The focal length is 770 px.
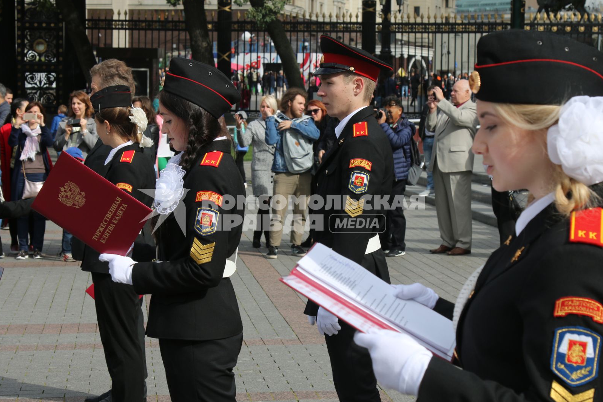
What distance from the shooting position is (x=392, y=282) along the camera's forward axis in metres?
8.34

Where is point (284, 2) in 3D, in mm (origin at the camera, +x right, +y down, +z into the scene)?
(-405, -4603, 18009)

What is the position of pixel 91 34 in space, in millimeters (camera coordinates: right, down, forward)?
(-5603, -4462, 20612)

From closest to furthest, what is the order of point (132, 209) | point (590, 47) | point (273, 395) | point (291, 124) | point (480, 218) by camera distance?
point (590, 47), point (132, 209), point (273, 395), point (291, 124), point (480, 218)

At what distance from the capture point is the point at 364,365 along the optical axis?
11.4ft

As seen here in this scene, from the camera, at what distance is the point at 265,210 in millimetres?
10716

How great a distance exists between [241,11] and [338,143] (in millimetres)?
20237

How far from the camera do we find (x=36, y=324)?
22.2ft

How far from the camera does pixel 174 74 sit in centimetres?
314

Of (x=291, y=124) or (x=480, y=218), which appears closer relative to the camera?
(x=291, y=124)

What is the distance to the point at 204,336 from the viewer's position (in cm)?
302

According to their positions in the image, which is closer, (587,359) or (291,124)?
(587,359)

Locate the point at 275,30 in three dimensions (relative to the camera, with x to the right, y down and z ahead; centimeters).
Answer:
(-67, -439, 2000)

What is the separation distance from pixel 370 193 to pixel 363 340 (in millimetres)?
1901

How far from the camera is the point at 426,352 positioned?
169 cm

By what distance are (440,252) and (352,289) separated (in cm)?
889

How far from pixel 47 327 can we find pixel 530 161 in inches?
225

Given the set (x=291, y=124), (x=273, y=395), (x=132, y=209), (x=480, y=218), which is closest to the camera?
(x=132, y=209)

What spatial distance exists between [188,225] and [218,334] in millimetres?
456

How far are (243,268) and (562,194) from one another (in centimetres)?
796

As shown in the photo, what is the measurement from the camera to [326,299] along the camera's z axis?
1854 mm

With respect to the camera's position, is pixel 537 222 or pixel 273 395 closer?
pixel 537 222

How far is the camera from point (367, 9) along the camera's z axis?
21.6 m
